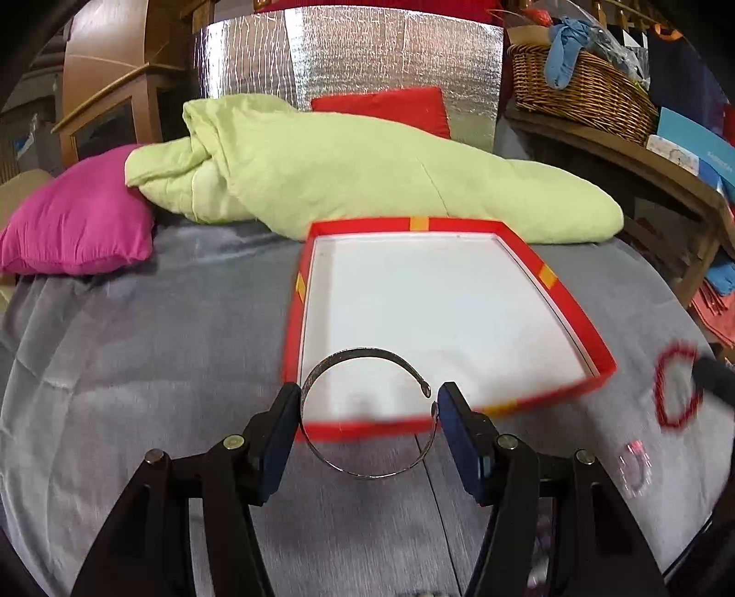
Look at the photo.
How far back from the lens is the grey bedspread at (138, 391) (inches)?
Answer: Approx. 7.3 inches
What depth would a depth sensor at the camera report for the shallow red box at (570, 317) (inches)?
Answer: Approx. 9.3 inches
How far apart are the spot at (188, 111) and the shallow red box at (570, 317) in real space, point to point (inches)?
Answer: Approx. 22.5 inches
Which one is more in the foreground, the red cushion at (386, 110) or the spot at (304, 495)?
Answer: The spot at (304, 495)
Which of the light green folded quilt at (368, 175) and the spot at (543, 382) is at the greater distance from the camera?
Answer: The light green folded quilt at (368, 175)
Is the spot at (478, 348) or is the spot at (188, 111) the farther one from the camera?
Answer: The spot at (188, 111)
Report the depth value at the spot at (446, 213). Give it in inches.
Answer: Approx. 13.8 inches
